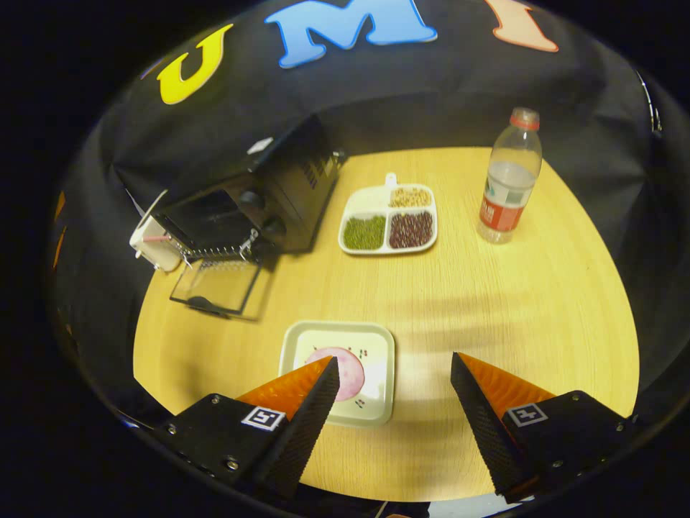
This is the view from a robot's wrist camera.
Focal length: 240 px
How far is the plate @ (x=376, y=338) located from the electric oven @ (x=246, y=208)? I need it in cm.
24.7 cm.
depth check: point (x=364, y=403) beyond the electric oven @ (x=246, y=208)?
Nope.
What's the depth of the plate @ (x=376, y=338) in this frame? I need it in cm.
25.7 cm.
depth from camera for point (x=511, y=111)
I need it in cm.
28.8 cm.
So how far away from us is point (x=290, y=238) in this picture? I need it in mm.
356 mm.
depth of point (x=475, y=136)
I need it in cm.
38.2 cm.
